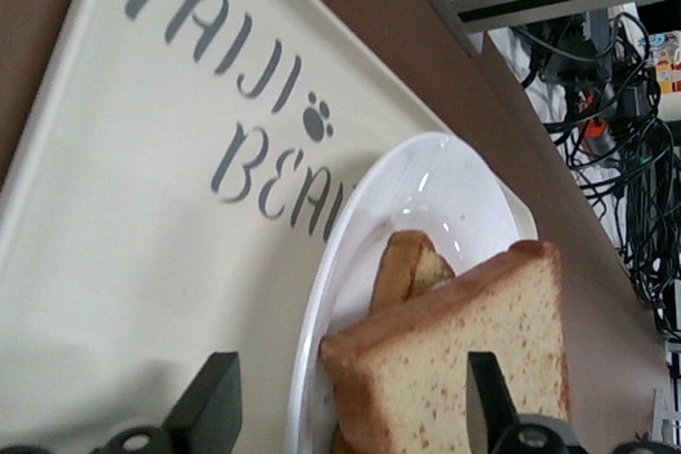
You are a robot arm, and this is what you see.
How should I move, left or right, to get my gripper in line with the plate @ column 432, row 185?
=> right
From where this photo was taken, how far away is the plate @ column 432, row 185 (mm)? Digits only.
=> 279
The plate @ column 432, row 185: does the gripper go up or down in its camera picture to point straight at it?
=> up
